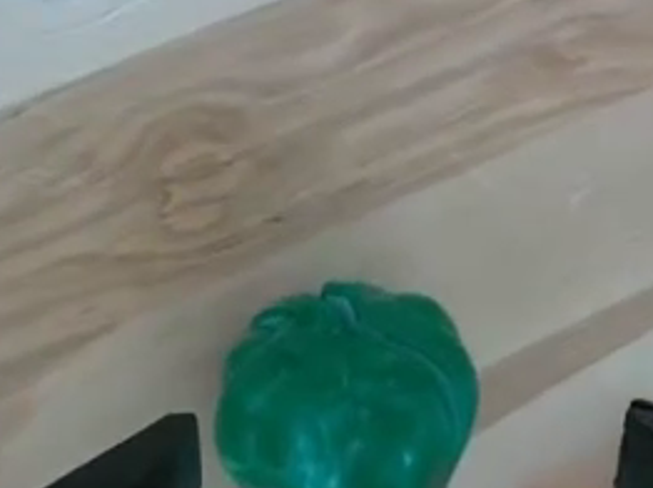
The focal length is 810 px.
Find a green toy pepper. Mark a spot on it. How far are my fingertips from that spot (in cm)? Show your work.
Where the fingertips would meet: at (404, 446), depth ~ 11.0 cm
Green toy pepper: at (347, 412), depth ~ 13.5 cm
Ahead = object depth - fingertip depth = 13.5 - 11.0 = 2.5 cm
Right of the fingertips ~ -0.7 cm
Down from the fingertips ~ -0.1 cm
Distance = sqrt(ahead**2 + right**2 + down**2) = sqrt(2.5**2 + (-0.7)**2 + (-0.1)**2) = 2.6 cm
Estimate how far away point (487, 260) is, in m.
0.181
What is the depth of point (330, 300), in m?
0.147
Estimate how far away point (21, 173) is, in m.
0.154
